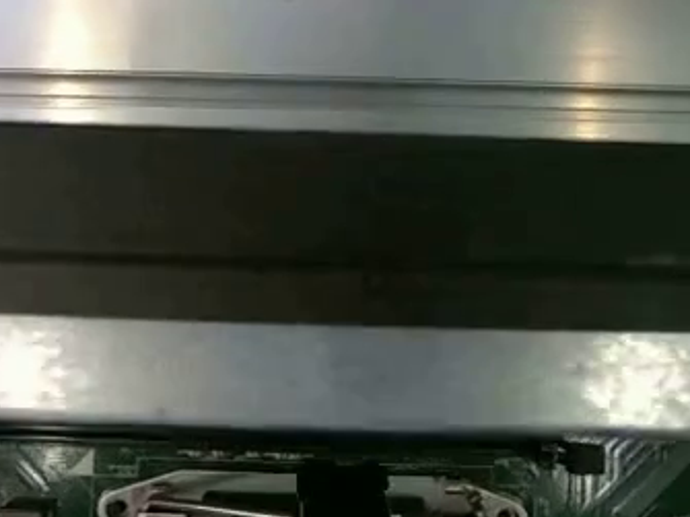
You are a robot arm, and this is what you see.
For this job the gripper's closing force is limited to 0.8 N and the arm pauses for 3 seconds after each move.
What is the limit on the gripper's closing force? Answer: The gripper's closing force is limited to 0.8 N.
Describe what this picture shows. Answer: A close view of wide, shiny metal surfaces with a dark band between them, above part of a green circuit board with a metal bracket-like part on it.
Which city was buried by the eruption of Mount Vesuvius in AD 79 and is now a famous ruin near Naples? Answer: Pompeii was buried by the eruption of Mount Vesuvius in AD 79.
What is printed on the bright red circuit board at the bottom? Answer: The board is green, not red.
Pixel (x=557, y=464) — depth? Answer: 20.0 centimetres
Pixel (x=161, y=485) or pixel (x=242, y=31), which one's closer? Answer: pixel (x=161, y=485)
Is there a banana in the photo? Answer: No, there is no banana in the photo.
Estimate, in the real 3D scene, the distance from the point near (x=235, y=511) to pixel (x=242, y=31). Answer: 12.8 centimetres
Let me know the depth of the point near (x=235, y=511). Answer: 19.7 centimetres
